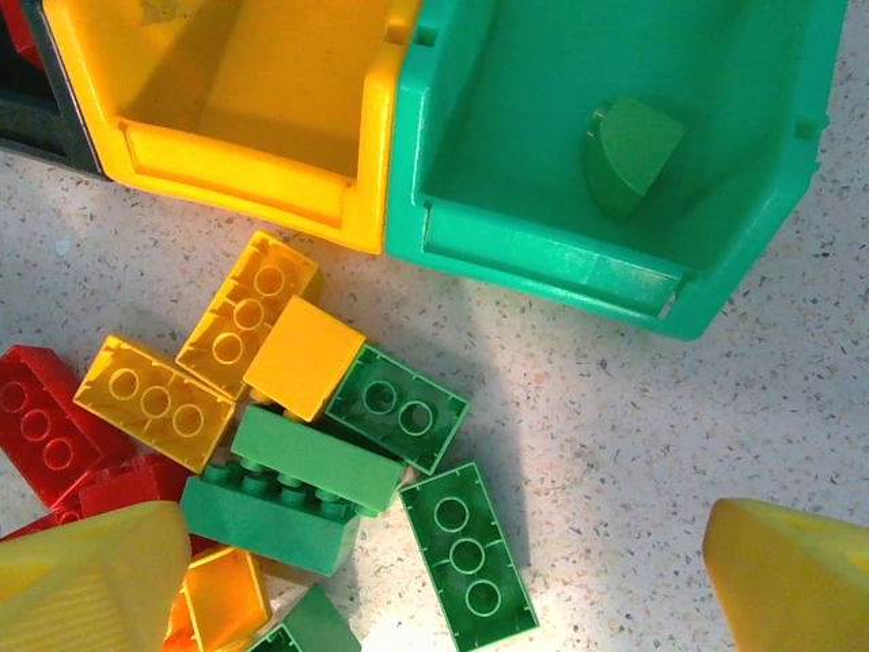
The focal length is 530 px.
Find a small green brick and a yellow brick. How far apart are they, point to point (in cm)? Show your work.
Small green brick: at (336, 467), depth ≈ 19.5 cm
Yellow brick: at (306, 356), depth ≈ 20.1 cm
Difference in the image plane ≈ 4.2 cm
Depth difference = 20.1 − 19.5 = 0.6 cm
Total distance = √(difference in the image plane² + depth difference²) = √(4.2² + 0.6²) = 4.2 cm
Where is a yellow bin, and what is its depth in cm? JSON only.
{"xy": [251, 107], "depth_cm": 24.4}
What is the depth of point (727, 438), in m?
0.214
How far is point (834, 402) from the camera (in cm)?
21.1
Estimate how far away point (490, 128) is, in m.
0.233
